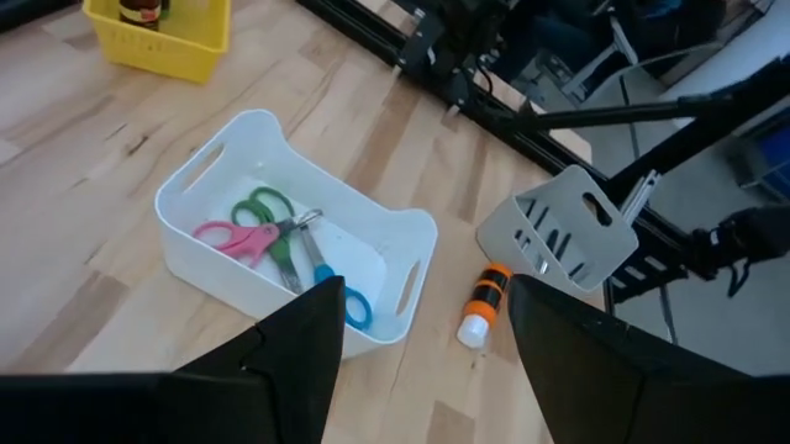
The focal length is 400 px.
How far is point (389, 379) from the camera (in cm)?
35.5
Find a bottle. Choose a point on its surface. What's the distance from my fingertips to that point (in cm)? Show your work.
Where the fingertips would meet: at (434, 295), depth ~ 11.0 cm
Bottle: at (482, 310), depth ~ 40.8 cm
Forward = object depth - fingertip depth = 40.8 - 11.0 = 29.8 cm
Right of the fingertips ~ 7.6 cm
Down from the fingertips ~ 6.7 cm
Total distance = sqrt(forward**2 + right**2 + down**2) = sqrt(29.8**2 + 7.6**2 + 6.7**2) = 31.5 cm
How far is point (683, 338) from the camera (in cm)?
221.6
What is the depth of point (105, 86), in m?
0.369
